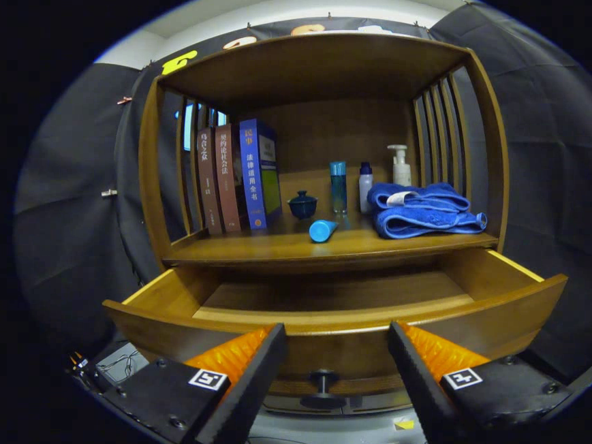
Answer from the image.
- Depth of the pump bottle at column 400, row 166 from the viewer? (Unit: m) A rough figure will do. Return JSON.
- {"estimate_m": 0.47}
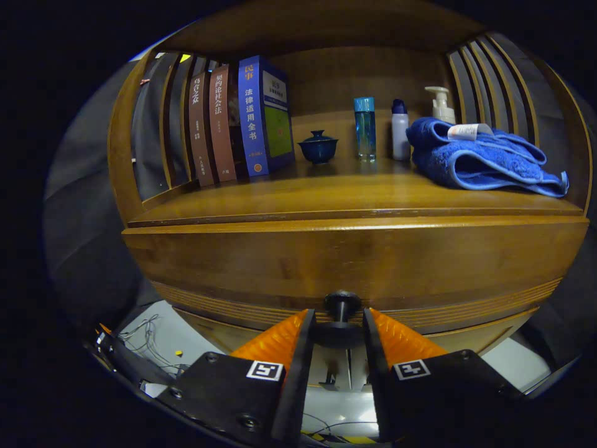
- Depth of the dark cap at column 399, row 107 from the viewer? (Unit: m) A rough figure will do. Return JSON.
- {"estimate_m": 0.31}
